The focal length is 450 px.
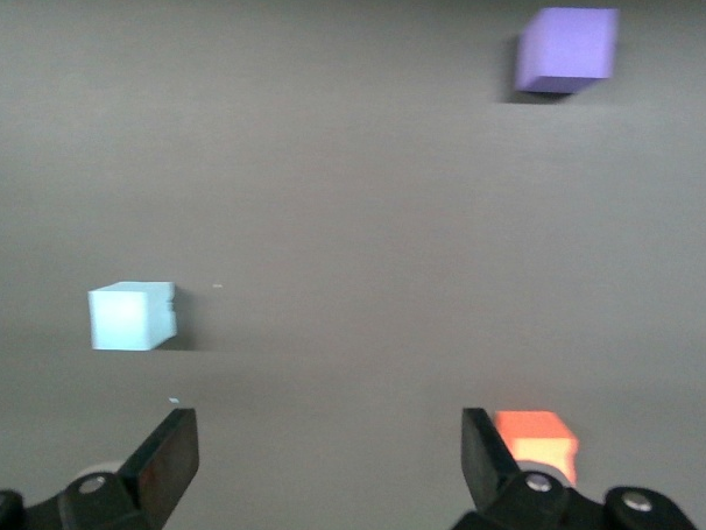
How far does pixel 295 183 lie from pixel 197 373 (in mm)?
248

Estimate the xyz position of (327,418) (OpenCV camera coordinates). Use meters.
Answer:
(-0.029, 0.180, 0.526)

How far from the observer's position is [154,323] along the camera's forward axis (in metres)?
0.473

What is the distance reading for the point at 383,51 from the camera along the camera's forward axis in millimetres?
467

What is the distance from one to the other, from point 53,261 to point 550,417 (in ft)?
1.940

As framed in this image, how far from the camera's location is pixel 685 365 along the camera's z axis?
0.505 metres

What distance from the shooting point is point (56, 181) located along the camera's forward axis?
0.496 meters

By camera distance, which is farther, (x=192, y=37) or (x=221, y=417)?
(x=221, y=417)

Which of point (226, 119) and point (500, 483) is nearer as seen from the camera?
point (500, 483)

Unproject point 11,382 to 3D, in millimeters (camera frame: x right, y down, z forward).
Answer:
(-409, 141, 532)

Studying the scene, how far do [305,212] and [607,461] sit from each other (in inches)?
17.84

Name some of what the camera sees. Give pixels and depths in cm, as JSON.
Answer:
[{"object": "purple block", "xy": [567, 49], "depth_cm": 40.8}, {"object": "blue block", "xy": [132, 316], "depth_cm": 45.6}, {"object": "orange block", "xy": [539, 442], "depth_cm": 46.4}]

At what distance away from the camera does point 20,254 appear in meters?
0.510

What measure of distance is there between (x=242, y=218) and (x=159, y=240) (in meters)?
0.099

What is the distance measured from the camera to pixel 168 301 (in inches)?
19.88

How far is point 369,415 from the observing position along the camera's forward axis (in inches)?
20.61

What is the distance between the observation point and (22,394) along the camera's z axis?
1.750ft

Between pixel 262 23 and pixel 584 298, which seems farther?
pixel 584 298
